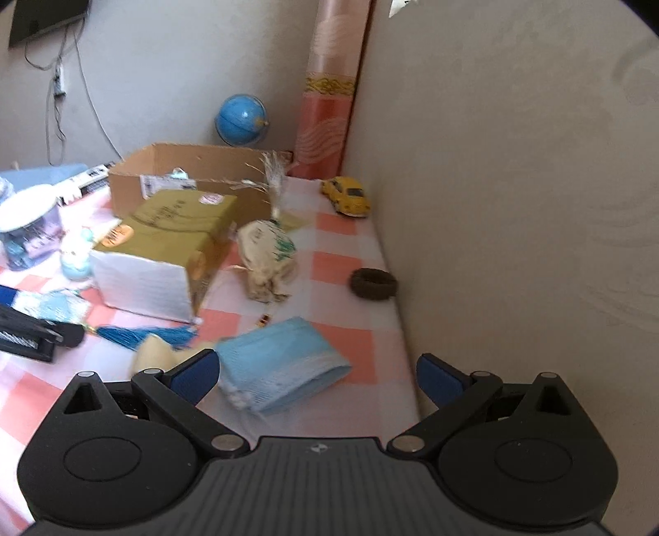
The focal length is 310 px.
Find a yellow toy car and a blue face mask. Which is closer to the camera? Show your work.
Yellow toy car: pixel (346, 194), depth ≈ 42.9 cm
Blue face mask: pixel (278, 365), depth ≈ 17.6 cm
Comparison: 17.6 < 42.9
Closer: blue face mask
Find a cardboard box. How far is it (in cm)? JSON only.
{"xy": [156, 265], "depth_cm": 19.8}
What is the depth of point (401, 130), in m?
0.35
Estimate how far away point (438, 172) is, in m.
0.24
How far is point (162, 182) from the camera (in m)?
0.31
